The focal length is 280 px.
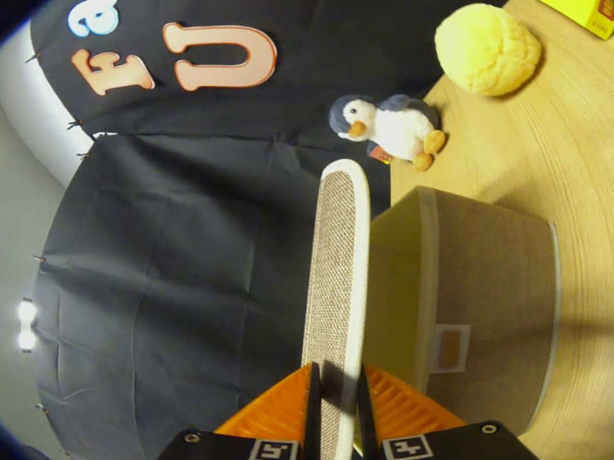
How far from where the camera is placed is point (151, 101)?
0.86 m

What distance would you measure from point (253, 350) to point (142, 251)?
565mm

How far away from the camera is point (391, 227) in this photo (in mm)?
264

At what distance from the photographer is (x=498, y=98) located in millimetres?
304

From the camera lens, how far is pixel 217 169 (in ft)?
3.42

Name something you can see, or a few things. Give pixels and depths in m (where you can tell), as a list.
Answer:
- wooden table (596,141)
- beige storage box (491,298): 0.171 m
- yellow fluffy ball (488,49)
- penguin plush toy (392,128): 0.469 m
- black booth cloth (178,272): 0.885 m

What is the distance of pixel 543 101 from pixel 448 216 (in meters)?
0.25

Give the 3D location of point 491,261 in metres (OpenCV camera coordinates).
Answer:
(0.138, 0.026, 0.181)

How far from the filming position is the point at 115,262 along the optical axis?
90.0cm

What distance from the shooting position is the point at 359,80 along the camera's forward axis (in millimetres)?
660

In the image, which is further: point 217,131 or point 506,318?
point 217,131

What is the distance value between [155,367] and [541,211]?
1.05 meters

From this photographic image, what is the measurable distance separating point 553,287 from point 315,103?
2.748 feet

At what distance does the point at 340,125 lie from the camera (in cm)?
49.2

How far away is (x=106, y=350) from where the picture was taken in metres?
0.74

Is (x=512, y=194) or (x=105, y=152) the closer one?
(x=512, y=194)

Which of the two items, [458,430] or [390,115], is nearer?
[458,430]

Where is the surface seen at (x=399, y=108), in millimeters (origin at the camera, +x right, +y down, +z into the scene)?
(155, -249, 440)
